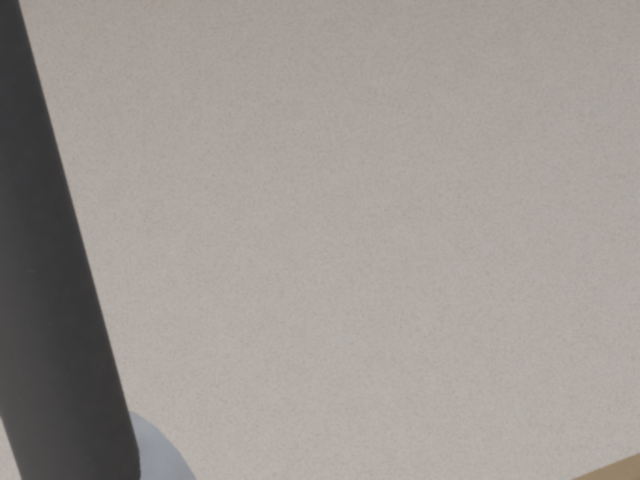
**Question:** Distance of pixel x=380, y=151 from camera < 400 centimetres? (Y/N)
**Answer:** Y.

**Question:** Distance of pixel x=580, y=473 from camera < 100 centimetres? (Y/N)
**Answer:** N.

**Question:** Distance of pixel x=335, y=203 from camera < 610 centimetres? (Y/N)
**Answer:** Y.

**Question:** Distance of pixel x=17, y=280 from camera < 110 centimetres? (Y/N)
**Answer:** Y.

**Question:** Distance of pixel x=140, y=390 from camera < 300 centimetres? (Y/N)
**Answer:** Y.

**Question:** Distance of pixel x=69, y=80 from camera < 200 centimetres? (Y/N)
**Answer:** N.

